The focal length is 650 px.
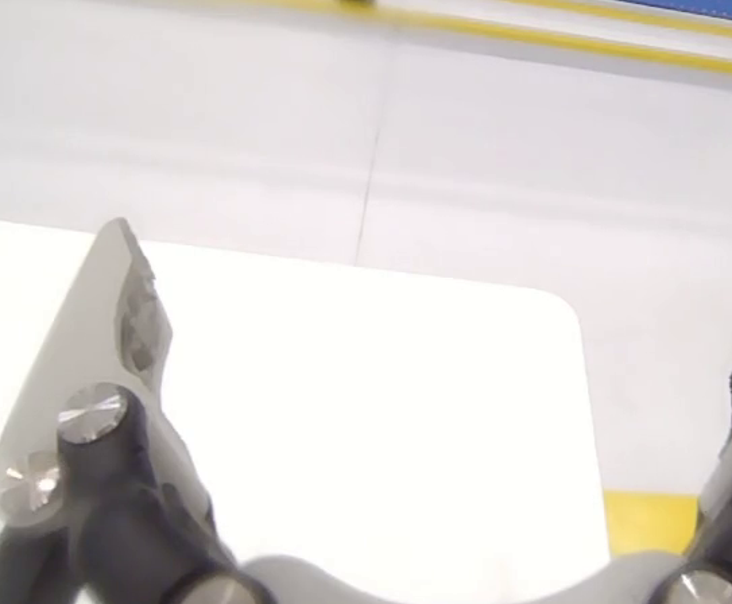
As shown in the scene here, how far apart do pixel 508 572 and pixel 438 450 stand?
0.078 metres

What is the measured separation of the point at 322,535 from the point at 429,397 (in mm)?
103

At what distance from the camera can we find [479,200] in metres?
1.466

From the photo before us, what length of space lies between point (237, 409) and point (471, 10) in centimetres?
185.1

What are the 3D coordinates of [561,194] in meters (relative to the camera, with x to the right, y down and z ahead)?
(0.457, -0.250, 1.487)

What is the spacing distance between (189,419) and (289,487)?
0.247ft

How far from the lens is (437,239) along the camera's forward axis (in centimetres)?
139.4

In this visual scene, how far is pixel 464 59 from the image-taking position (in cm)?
178.1

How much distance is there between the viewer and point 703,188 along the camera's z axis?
1516 mm

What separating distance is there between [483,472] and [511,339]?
0.327ft

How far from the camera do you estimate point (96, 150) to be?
1.518 meters

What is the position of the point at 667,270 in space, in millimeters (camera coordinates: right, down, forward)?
(659, -61, 1359)

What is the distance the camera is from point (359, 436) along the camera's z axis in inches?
16.55

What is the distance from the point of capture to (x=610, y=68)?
1.798 m

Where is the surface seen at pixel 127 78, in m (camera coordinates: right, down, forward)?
(-0.600, -0.559, 1.665)

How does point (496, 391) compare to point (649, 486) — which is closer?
point (496, 391)

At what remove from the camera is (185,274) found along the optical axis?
0.493 meters

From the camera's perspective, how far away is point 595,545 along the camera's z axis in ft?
1.251

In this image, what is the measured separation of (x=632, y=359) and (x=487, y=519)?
3.133 feet
